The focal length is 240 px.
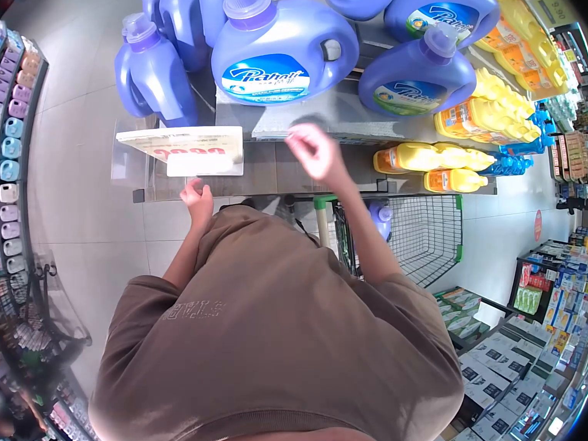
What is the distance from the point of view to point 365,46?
1.159 feet

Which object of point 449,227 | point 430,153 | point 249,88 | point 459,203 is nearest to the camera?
point 249,88

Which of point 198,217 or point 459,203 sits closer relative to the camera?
point 198,217

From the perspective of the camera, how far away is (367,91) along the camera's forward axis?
42.3cm

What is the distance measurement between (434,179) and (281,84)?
617mm

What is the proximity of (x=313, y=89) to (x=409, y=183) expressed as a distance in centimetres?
53.4

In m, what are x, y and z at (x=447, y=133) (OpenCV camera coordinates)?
(0.416, -0.229, 0.505)

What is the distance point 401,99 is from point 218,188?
1.678 feet

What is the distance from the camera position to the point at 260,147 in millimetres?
638

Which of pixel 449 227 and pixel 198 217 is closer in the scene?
pixel 198 217

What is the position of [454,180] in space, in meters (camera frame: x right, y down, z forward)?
(0.502, -0.120, 0.607)

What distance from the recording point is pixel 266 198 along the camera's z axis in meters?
1.461

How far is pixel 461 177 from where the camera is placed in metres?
0.596

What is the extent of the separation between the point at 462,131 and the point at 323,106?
0.383m

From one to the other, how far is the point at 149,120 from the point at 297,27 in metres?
0.554

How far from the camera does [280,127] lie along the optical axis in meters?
0.457

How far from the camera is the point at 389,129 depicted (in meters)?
0.508

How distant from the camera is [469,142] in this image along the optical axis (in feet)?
1.952

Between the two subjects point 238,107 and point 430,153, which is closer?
point 238,107

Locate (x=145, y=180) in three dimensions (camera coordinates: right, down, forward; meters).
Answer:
(-0.419, -0.114, 0.568)

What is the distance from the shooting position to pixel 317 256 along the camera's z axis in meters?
0.418

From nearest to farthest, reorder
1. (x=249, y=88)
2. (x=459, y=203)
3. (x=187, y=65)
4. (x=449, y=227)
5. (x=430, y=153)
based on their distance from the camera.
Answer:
(x=249, y=88), (x=187, y=65), (x=430, y=153), (x=459, y=203), (x=449, y=227)

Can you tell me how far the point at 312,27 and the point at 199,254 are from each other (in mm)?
465
